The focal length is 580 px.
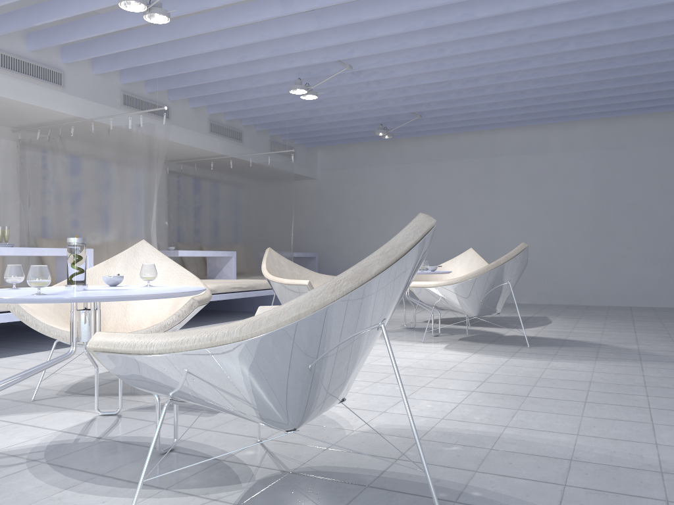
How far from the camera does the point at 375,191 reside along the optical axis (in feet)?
30.7

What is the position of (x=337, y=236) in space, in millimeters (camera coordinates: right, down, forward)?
(16, -267, 9652)

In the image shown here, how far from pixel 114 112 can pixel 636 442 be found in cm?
548

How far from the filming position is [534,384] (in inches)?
116

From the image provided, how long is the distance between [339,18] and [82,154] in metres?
2.75

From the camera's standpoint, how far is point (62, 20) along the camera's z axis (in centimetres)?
536

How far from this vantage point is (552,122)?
7.78 m

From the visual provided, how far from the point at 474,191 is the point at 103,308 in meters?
6.58

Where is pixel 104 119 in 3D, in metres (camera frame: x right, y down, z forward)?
(-2.30, -1.32, 5.77)

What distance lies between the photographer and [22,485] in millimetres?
1658

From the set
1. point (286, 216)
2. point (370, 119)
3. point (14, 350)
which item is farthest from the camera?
point (370, 119)

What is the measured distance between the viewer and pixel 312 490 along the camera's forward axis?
1.61 meters

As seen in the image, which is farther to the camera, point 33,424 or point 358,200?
point 358,200

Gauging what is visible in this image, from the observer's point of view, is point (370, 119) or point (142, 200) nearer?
point (142, 200)

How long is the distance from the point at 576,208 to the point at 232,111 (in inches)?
190

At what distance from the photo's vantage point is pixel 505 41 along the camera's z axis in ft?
16.3

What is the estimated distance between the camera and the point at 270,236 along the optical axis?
721 centimetres

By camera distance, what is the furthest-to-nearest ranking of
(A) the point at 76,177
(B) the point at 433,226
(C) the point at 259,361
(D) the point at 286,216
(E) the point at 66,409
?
(D) the point at 286,216 → (A) the point at 76,177 → (E) the point at 66,409 → (B) the point at 433,226 → (C) the point at 259,361

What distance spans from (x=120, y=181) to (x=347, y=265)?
4.85m

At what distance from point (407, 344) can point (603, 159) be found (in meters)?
5.07

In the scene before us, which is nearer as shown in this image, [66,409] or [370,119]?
[66,409]

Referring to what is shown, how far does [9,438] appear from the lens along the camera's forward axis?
82.4 inches

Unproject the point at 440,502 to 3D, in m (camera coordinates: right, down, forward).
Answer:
(0.27, 0.66, 1.53)
